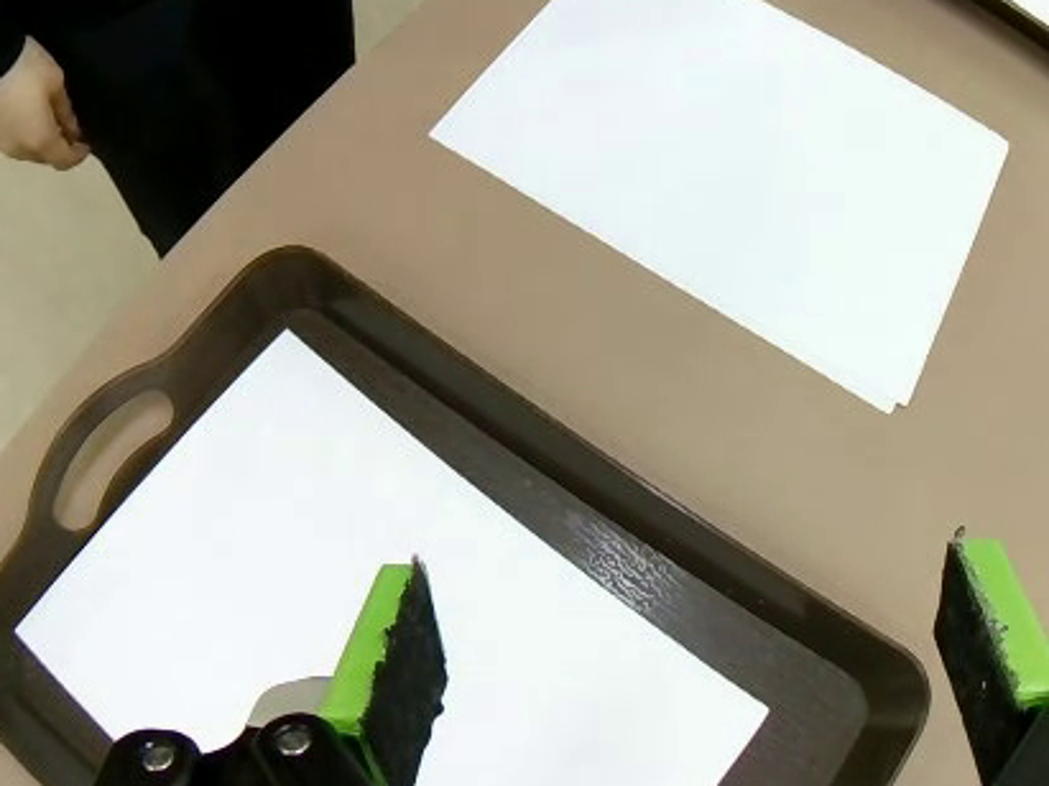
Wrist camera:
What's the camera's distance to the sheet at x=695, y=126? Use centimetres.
53.4

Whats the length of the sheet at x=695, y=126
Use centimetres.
29.8

